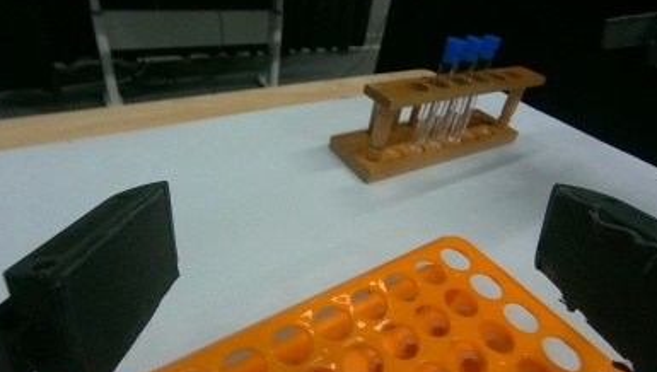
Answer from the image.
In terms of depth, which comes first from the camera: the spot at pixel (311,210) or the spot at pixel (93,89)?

Of the spot at pixel (311,210) and the spot at pixel (93,89), the lower depth value goes to the spot at pixel (311,210).

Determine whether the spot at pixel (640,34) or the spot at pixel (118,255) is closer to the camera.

Of the spot at pixel (640,34) and the spot at pixel (118,255), the one in front from the camera's view is the spot at pixel (118,255).

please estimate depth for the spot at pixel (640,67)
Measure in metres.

The depth of the spot at pixel (640,67) is 0.794 m.

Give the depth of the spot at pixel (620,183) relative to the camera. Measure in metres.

Looking through the camera, the spot at pixel (620,183) is about 0.428 m away.

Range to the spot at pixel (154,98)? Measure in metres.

The depth at the spot at pixel (154,98) is 1.709 m.

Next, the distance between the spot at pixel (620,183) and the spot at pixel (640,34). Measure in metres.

Between the spot at pixel (620,183) and the spot at pixel (640,34), the distance is 0.179 m.

